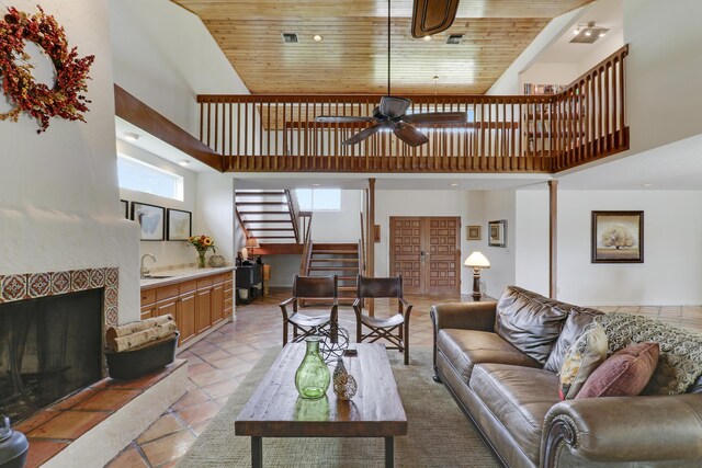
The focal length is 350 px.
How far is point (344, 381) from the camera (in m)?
1.851
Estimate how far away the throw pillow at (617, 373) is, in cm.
154.4
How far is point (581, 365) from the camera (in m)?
1.778
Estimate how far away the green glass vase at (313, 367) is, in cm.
189.6
